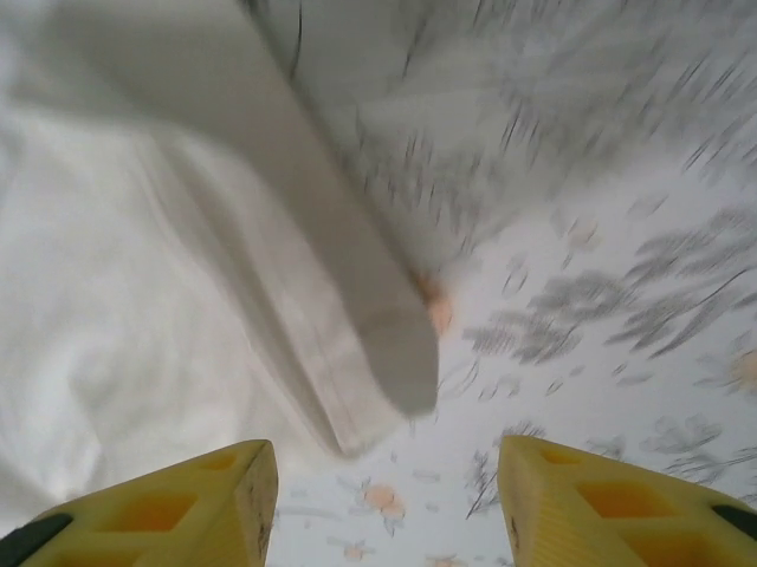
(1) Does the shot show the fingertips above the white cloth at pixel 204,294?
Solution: no
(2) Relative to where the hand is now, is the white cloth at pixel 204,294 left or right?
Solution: left
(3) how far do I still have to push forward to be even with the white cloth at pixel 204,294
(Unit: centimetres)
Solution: 6.3
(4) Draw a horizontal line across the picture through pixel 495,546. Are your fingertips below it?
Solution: no
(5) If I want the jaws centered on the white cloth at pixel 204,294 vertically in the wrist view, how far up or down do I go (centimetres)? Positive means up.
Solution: 0.6
